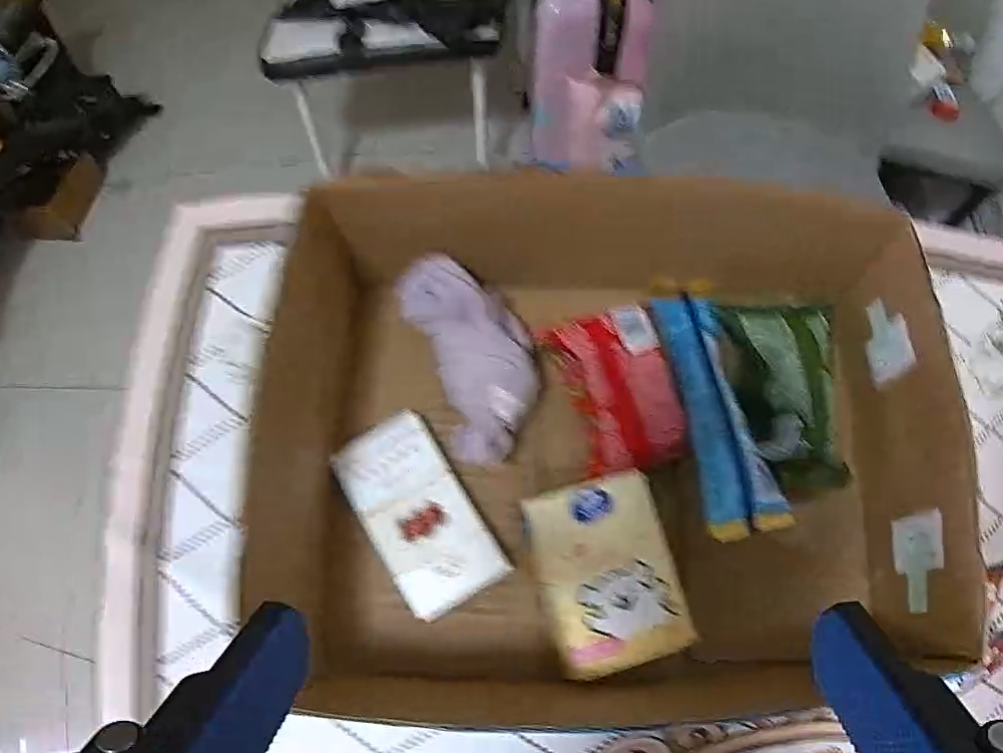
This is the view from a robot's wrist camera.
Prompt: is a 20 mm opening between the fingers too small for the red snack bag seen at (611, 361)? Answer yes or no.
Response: Yes.

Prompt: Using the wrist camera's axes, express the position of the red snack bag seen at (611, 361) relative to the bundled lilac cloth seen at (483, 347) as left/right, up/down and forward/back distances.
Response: Right by 71 mm, down by 6 mm, forward by 17 mm.

